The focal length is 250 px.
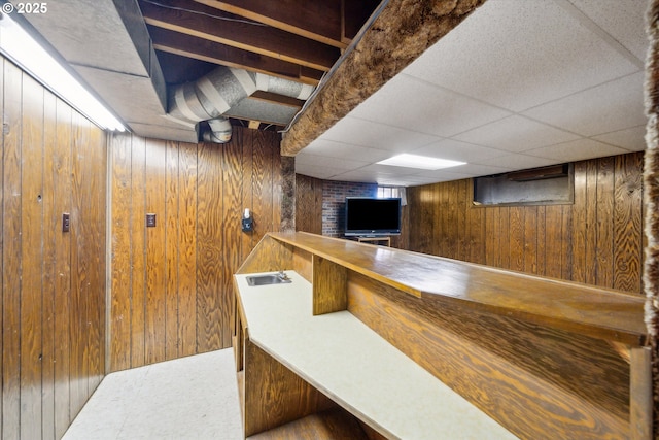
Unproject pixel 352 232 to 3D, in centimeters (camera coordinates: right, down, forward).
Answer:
(46, 24, 493)

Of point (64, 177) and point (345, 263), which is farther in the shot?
point (64, 177)

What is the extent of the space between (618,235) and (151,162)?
4763mm

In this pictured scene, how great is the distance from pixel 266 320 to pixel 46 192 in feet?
4.86

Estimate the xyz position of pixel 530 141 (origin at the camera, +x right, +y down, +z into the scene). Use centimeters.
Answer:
(177, -69, 220)

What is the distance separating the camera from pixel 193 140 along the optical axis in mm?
2387

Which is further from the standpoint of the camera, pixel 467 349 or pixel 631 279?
pixel 631 279

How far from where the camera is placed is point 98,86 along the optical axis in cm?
141

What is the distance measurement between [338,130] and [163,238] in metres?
1.93

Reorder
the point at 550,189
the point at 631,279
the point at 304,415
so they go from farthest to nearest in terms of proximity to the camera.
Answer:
1. the point at 550,189
2. the point at 631,279
3. the point at 304,415

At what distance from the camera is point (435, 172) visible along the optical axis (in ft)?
12.6

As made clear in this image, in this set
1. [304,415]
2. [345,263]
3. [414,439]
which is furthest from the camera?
[304,415]

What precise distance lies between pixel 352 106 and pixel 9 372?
84.0 inches

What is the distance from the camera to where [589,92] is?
1353 millimetres

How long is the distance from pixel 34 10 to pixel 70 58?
0.30 meters

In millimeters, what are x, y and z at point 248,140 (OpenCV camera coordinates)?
(-858, -842, 2662)

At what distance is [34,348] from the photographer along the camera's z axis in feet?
4.42

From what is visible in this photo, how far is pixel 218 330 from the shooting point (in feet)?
8.46

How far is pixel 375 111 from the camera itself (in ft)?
5.50

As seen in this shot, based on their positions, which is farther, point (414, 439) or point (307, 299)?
point (307, 299)

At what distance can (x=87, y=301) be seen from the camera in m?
1.92

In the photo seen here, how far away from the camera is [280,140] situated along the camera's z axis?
2781 mm

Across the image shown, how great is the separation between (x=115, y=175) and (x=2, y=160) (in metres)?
1.17
